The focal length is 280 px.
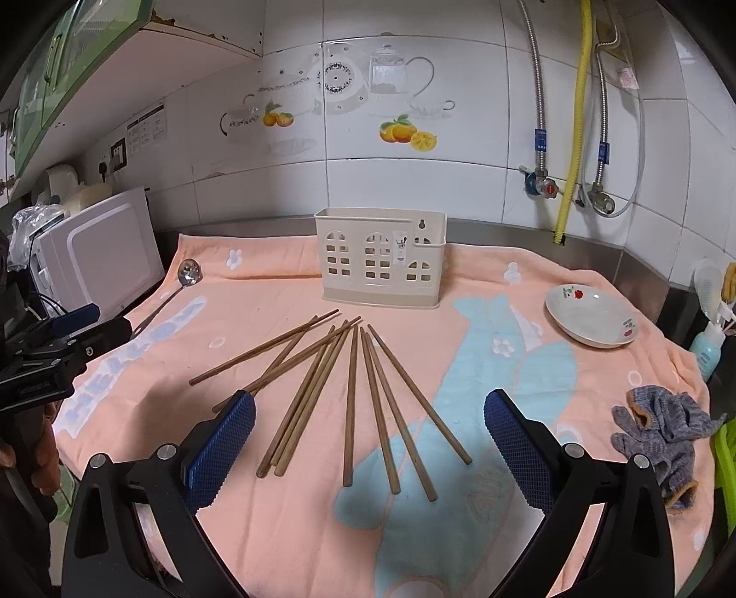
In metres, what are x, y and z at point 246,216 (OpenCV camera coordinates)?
(-0.260, -0.207, 0.547)

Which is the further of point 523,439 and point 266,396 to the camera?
point 266,396

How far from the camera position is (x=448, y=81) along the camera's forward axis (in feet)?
1.15

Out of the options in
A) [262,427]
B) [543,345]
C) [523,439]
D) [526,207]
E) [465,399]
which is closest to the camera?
[523,439]

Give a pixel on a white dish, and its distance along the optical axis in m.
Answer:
(591, 320), 0.378 m

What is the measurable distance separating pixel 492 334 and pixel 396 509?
28.2cm

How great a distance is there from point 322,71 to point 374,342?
0.48 metres

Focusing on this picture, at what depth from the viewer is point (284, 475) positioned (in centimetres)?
21.4

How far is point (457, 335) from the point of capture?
0.38m

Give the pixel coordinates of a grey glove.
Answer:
(663, 428)

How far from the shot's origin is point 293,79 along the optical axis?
379 mm

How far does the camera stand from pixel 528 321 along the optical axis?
1.320 feet

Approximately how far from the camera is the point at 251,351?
35.3cm

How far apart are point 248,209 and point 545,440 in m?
0.62

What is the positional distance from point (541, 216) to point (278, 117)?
0.54 m

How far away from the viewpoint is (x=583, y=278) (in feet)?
1.41

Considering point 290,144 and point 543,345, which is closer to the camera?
point 543,345

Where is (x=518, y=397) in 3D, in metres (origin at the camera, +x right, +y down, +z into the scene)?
(0.171, 0.095, 0.279)

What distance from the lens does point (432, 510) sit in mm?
184
